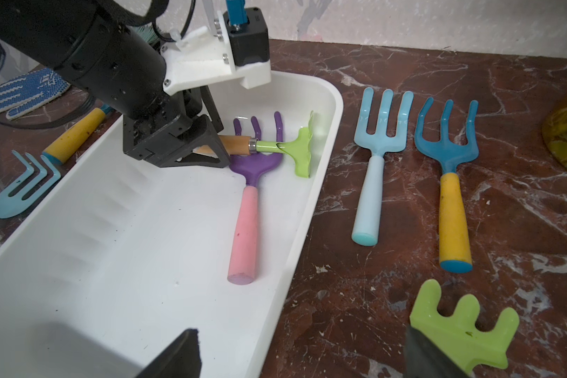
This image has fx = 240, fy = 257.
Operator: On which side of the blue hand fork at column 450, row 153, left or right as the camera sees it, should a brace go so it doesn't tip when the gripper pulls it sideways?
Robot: Left
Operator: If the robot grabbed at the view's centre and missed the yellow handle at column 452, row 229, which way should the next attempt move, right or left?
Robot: Right
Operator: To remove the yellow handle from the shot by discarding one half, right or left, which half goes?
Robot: Right
